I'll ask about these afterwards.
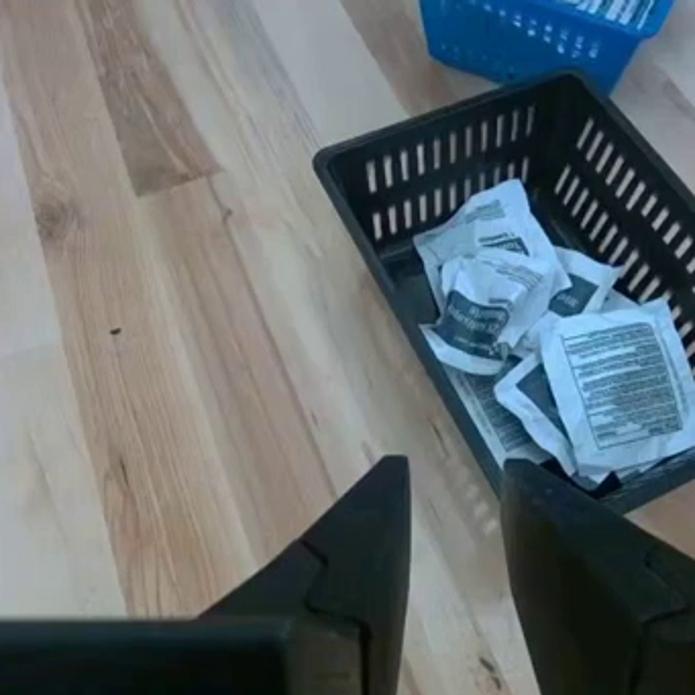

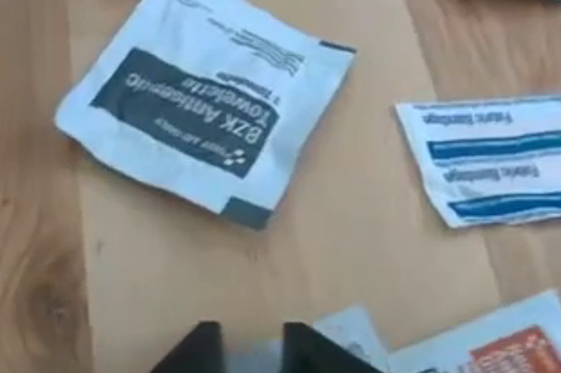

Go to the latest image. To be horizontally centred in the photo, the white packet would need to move right.
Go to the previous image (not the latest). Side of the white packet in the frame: right.
